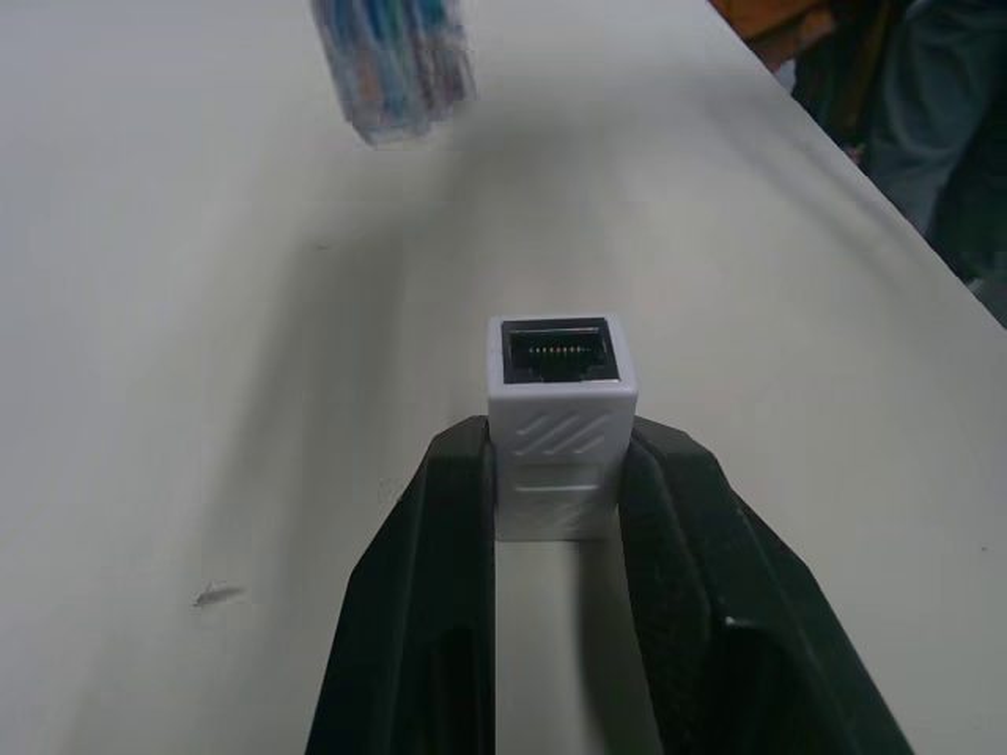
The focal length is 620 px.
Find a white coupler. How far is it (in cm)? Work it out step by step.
Location: (562, 427)
Endpoints: (490, 427), (631, 427)
Apparent span = 631 - 490 = 141 px
Actual span ≈ 1.9 cm
Depth = focal length · actual span / apparent span = 620 · 1.9 / 141 = 8.4 cm
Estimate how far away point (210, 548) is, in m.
0.106
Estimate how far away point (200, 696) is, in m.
0.091
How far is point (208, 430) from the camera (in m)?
0.125
